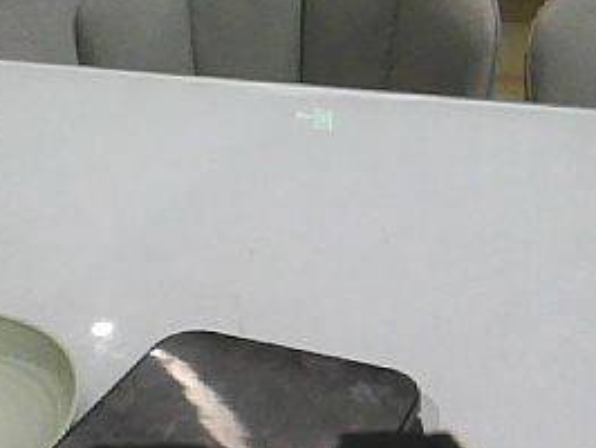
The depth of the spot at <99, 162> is 86.5 cm.
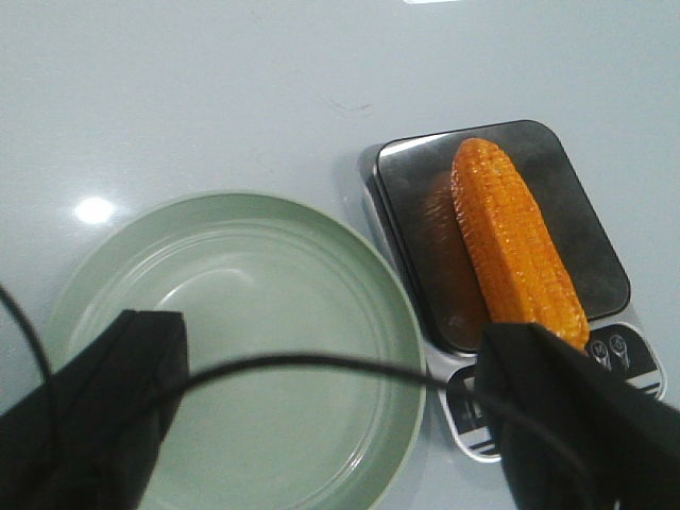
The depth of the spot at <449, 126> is 40.5 cm.
